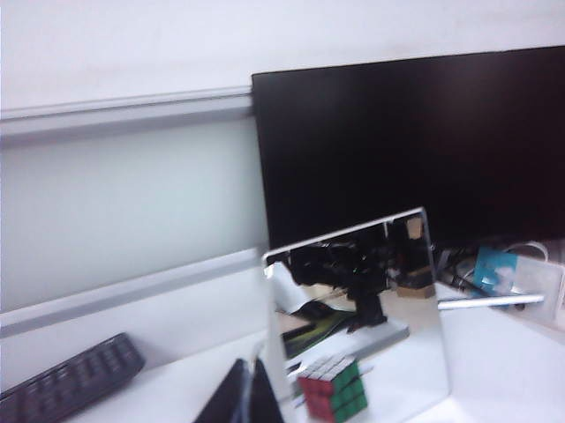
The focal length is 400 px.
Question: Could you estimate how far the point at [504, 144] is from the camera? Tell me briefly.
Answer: Roughly 72.6 centimeters.

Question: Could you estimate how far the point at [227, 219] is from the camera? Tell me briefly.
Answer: Roughly 72.1 centimeters.

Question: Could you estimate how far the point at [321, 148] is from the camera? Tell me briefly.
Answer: Roughly 67.1 centimeters.

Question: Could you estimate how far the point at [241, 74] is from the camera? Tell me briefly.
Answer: Roughly 69.4 centimeters.

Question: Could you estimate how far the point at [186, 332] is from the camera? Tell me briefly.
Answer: Roughly 68.5 centimeters.

